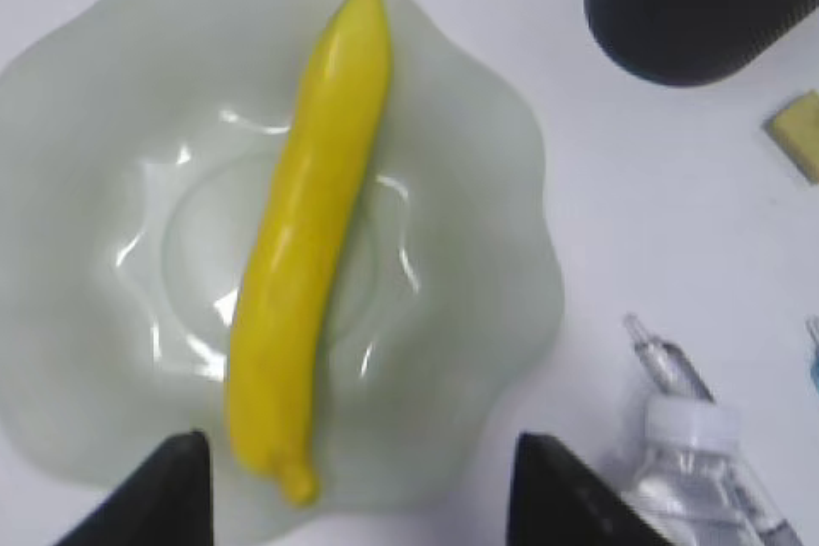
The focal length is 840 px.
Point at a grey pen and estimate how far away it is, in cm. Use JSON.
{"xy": [667, 364], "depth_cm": 34.2}
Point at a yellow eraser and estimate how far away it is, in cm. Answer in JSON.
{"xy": [811, 133], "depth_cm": 33.9}
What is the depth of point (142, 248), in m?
0.356
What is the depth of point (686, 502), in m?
0.298
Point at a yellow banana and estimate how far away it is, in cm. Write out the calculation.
Pixel: (345, 79)
Edge pixels: (263, 475), (345, 1)
Size in the image = √((345 - 263)² + (475 - 1)²) = 481 px
Actual size ≈ 17.4 cm
Depth = focal length · actual size / size in the image = 840 · 17.4 / 481 = 30.4 cm
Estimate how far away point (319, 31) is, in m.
0.316
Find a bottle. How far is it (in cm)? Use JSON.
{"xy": [683, 492], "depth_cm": 30.0}
